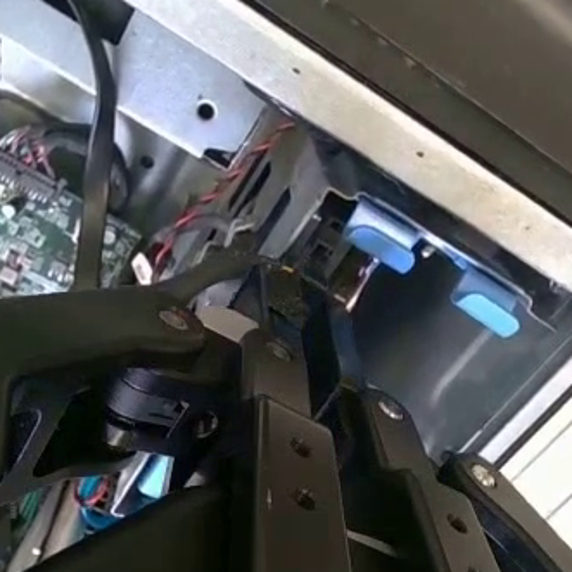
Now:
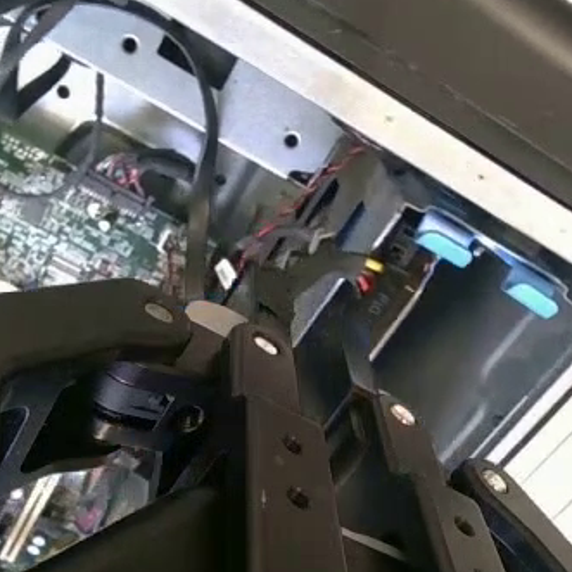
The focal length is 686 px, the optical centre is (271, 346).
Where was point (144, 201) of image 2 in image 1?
[55, 183]
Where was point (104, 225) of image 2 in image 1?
[9, 210]
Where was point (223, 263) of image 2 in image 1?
[140, 257]
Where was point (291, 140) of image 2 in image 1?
[205, 111]
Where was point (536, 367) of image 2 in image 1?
[494, 394]
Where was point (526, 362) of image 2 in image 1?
[482, 386]
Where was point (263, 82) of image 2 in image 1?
[172, 39]
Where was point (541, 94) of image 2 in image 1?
[501, 44]
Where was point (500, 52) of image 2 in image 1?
out of view
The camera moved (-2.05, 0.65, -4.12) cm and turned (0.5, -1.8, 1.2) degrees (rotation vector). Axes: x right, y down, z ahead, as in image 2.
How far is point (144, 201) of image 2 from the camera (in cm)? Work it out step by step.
In image 1: (55, 183)
Lens distortion: small
Corrected for the turn = (55, 183) rotated by (-0.5, 1.8, -1.2) degrees = (76, 195)
Parallax in x = 76 - 144 = -68 px
Pixels from centre = 76 - 271 = -195 px
Depth = (focal length * move right - pixels from centre * move ahead) / parallax = (686 * (-2.05) - (-195) * (-4.12)) / (-68) = (-1406.3 - 803.4) / (-68) = -2209.7 / (-68) = 32.5 cm
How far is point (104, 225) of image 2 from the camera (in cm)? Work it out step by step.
In image 1: (9, 210)
Lens distortion: small
Corrected for the turn = (9, 210) rotated by (-0.5, 1.8, -1.2) degrees = (31, 223)
Parallax in x = 31 - 104 = -73 px
Pixels from centre = 31 - 271 = -240 px
Depth = (focal length * move right - pixels from centre * move ahead) / parallax = (686 * (-2.05) - (-240) * (-4.12)) / (-73) = (-1406.3 - 988.8) / (-73) = -2395.1 / (-73) = 32.8 cm
